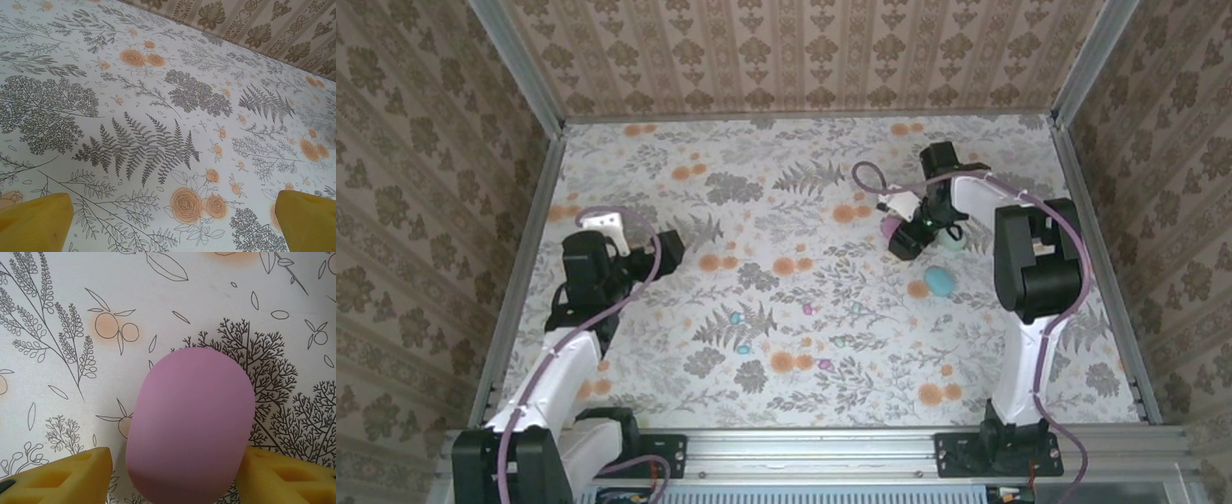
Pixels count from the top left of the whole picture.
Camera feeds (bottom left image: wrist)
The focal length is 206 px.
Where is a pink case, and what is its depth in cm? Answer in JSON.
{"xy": [190, 425], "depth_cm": 6.9}
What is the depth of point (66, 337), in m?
0.093
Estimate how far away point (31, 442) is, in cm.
9.9
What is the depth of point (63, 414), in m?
0.097
